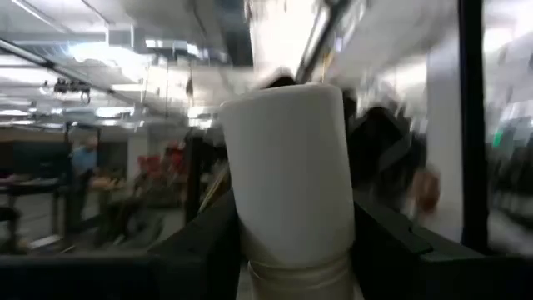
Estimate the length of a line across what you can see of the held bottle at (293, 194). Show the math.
Physical span ≈ 3.7 cm
Edges: (234, 201), (350, 189)
Span in the image = √((350 − 234)² + (201 − 189)²) = 117 px
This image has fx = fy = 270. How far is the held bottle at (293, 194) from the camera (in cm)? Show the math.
Depth = focal length × physical span ÷ span in the image = 270 × 3.7 ÷ 117 = 8.5 cm
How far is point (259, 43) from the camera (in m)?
3.354
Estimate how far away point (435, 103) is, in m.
3.063
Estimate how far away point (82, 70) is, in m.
3.634
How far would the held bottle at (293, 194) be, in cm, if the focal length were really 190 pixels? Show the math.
Depth = focal length × physical span ÷ span in the image = 190 × 3.7 ÷ 117 = 6.0 cm
